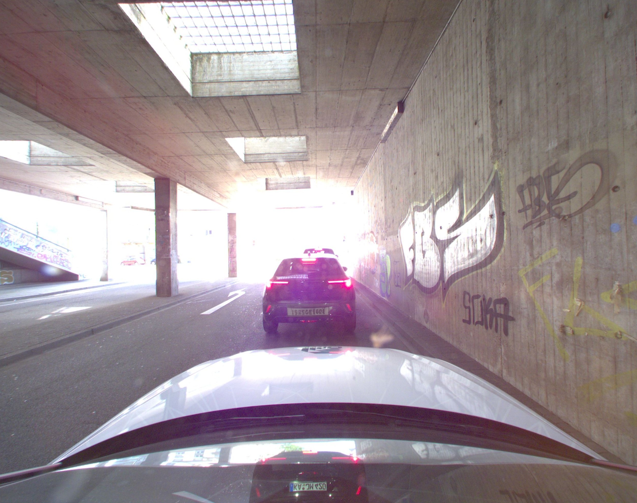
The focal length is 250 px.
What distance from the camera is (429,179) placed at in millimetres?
4475

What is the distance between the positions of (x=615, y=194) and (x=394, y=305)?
5.19 m

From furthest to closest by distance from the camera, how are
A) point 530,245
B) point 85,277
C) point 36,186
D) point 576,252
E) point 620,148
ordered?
point 85,277 → point 36,186 → point 530,245 → point 576,252 → point 620,148

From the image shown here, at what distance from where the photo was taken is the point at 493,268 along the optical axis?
288 centimetres

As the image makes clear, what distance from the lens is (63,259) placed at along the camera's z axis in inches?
578

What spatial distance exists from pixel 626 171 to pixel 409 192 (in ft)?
12.8

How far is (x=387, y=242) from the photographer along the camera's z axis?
721 cm

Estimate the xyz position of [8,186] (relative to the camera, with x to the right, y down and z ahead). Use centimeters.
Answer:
(-1329, -276, 1067)

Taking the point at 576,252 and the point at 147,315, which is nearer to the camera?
the point at 576,252

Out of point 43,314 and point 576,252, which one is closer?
point 576,252

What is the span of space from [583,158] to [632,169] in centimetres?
34

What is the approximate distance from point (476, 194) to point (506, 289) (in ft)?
3.97

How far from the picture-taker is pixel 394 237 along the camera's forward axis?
21.5 feet

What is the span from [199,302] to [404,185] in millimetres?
6966

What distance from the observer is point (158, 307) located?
6.86 metres

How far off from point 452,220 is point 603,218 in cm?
197

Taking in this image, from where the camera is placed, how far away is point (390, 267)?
700cm

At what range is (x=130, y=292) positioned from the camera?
1049cm

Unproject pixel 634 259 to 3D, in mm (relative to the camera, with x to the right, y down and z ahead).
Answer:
(2066, 50, 1617)

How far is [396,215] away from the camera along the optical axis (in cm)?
641

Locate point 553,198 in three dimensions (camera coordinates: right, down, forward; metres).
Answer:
(2.04, -0.46, 2.15)

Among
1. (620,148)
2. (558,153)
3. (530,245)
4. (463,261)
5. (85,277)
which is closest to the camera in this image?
(620,148)

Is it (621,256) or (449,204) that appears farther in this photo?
(449,204)
